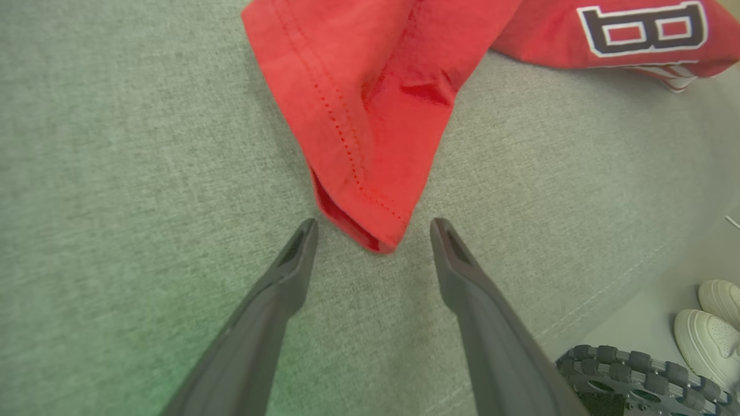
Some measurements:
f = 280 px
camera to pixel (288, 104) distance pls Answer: 9.7 cm
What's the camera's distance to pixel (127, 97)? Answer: 9.5 cm
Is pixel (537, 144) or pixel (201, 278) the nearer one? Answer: pixel (201, 278)
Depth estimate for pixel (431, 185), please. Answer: 11.9 cm
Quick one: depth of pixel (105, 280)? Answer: 7.6 cm
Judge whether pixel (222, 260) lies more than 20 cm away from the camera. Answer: nope
